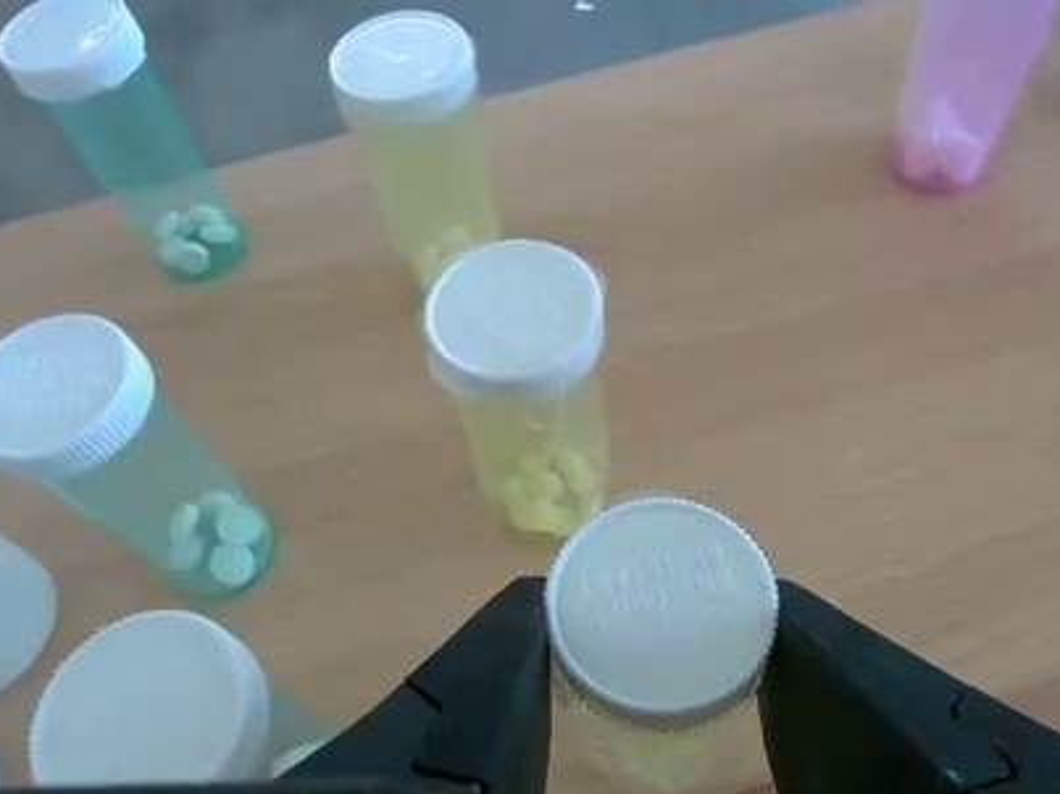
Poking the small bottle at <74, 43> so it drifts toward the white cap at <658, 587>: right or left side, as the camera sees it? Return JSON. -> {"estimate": "left"}
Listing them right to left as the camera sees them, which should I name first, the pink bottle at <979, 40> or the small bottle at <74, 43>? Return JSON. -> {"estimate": "the pink bottle"}
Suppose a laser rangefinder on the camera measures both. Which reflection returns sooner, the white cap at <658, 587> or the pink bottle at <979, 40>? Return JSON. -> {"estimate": "the white cap"}
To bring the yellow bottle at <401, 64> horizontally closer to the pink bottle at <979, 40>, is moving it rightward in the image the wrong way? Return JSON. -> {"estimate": "no"}
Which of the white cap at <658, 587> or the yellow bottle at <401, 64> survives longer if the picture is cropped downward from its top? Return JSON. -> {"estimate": "the white cap"}
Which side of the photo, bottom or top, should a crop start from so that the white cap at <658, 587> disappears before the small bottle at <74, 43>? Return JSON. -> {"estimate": "bottom"}
